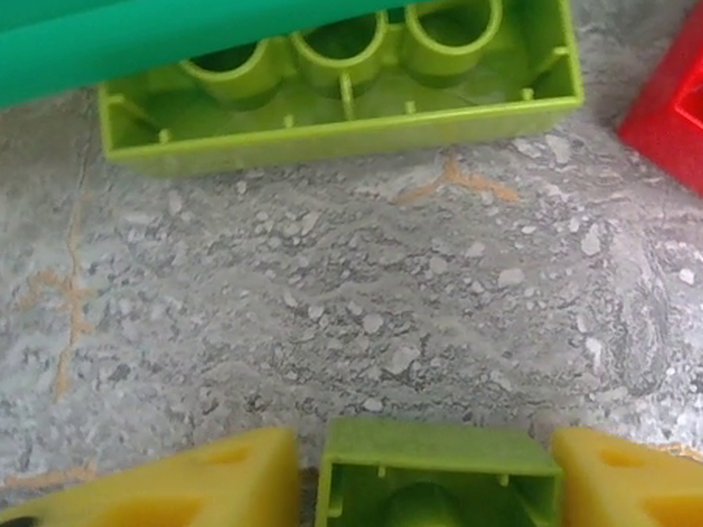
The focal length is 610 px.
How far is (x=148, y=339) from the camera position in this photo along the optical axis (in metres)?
0.103

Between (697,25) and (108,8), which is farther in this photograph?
(697,25)

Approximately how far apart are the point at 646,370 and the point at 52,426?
9.9 centimetres

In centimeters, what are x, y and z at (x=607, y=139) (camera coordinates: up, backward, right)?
(2.2, -10.2, 4.5)

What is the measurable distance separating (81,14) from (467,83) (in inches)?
2.21

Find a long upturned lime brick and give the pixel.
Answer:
(361, 98)

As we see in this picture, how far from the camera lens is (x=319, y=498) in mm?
79

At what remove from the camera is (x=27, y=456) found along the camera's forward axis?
103 millimetres

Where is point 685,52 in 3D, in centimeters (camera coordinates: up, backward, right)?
(3.3, -8.8, 5.2)

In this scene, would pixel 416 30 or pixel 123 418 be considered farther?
pixel 123 418

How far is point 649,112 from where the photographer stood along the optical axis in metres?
0.089

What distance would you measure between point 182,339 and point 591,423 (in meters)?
0.070

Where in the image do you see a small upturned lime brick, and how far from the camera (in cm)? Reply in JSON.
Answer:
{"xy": [436, 526], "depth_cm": 8.0}

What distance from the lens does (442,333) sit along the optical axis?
10.2 cm

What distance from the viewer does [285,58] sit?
90mm

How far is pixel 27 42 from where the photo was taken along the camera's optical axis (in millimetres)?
69

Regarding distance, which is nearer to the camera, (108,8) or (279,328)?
(108,8)

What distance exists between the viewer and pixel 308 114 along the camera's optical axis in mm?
98
